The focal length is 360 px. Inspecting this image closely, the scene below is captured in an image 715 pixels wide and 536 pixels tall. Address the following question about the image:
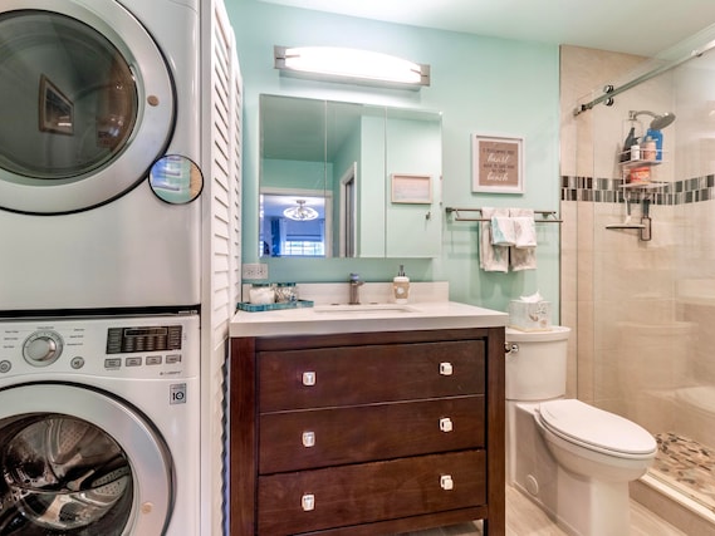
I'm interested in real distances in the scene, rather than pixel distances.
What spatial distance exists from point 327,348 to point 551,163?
1.80m

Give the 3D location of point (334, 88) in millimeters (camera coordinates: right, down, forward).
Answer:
(-120, -954, 1891)

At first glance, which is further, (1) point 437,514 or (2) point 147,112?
(1) point 437,514

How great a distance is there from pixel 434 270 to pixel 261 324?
1.12 meters

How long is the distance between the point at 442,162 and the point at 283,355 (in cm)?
140

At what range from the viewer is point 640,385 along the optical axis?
211cm

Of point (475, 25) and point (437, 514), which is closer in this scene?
point (437, 514)

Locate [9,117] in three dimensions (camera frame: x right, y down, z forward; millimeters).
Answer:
(-912, -395, 932)

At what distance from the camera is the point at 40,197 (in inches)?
35.2

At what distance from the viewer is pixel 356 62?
1840mm

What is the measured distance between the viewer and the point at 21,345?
876mm

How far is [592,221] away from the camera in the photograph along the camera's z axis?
216 cm

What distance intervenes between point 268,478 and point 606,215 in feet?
7.47

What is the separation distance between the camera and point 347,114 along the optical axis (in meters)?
1.86

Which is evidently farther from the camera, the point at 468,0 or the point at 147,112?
the point at 468,0

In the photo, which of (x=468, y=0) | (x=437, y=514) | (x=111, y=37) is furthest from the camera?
(x=468, y=0)

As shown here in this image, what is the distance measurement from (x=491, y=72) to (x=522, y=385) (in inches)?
69.2

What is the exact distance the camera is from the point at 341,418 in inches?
50.3

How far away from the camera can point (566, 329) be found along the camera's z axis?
1.85 meters

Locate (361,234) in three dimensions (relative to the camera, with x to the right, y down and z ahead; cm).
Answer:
(2, -18, 188)

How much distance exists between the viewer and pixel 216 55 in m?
1.10

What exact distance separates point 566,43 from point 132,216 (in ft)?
8.27

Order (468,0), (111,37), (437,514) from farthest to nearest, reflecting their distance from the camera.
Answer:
(468,0) → (437,514) → (111,37)
